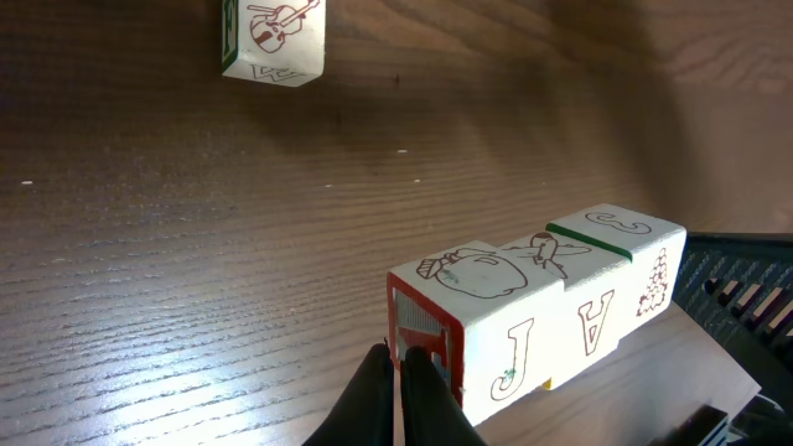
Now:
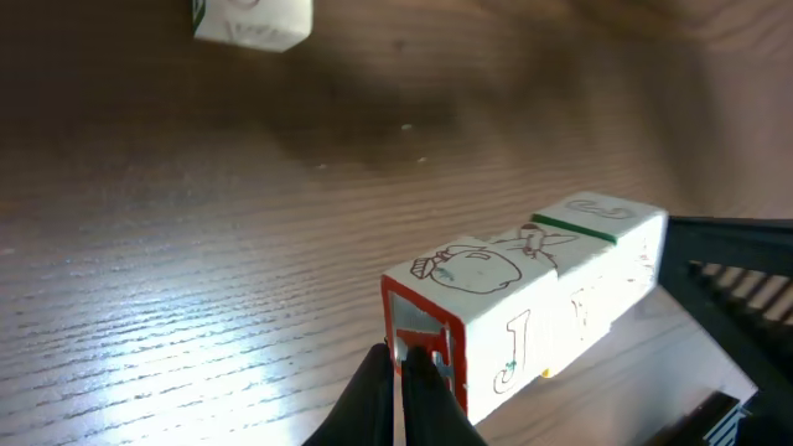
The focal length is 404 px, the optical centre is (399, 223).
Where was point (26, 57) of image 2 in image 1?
[85, 93]
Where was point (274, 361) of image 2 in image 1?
[284, 364]
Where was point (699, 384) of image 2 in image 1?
[688, 398]
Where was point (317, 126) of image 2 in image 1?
[326, 151]
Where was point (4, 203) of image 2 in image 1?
[58, 217]
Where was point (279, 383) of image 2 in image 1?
[288, 385]
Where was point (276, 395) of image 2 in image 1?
[284, 398]
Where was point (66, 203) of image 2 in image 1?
[109, 217]
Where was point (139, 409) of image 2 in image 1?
[163, 407]
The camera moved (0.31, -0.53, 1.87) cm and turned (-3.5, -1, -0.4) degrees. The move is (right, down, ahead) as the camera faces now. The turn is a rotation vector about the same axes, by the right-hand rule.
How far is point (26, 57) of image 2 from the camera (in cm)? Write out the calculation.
Match in image 1: (85, 93)
Lens distortion: small
Corrected for the turn = (85, 93) rotated by (3.5, 1, 0.4) degrees = (90, 65)
Parallax in x = 90 − 26 = 64 px
Pixels from centre = 90 − 399 = -309 px
Depth = (focal length × move right − pixels from centre × move ahead) ÷ parallax = (404 × 0.31 − (-309) × 1.87) ÷ 64 = (125.24 − (-577.83)) ÷ 64 = 703.07 ÷ 64 = 11.0 cm
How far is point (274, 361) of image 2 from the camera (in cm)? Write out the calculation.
Match in image 1: (284, 364)
Lens distortion: small
Corrected for the turn = (284, 364) rotated by (3.5, 1, 0.4) degrees = (293, 336)
Parallax in y = 336 − 361 = -25 px
Pixels from centre = 336 − 223 = 113 px
Depth = (focal length × move down − pixels from centre × move ahead) ÷ parallax = (404 × (-0.53) − 113 × 1.87) ÷ (-25) = (-214.12 − 211.31) ÷ (-25) = -425.43 ÷ (-25) = 17.0 cm
